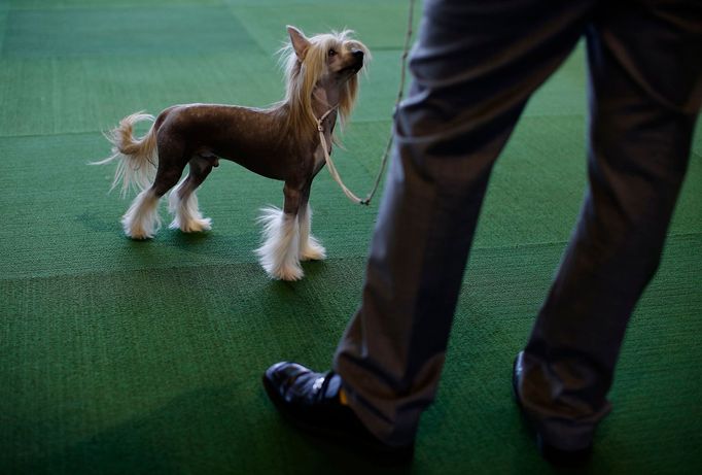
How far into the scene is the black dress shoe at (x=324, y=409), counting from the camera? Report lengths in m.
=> Depth: 1.79 m.
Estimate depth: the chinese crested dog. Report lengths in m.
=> Its depth is about 2.21 m.
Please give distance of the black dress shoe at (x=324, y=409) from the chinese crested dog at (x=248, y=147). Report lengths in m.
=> roughly 0.60 m
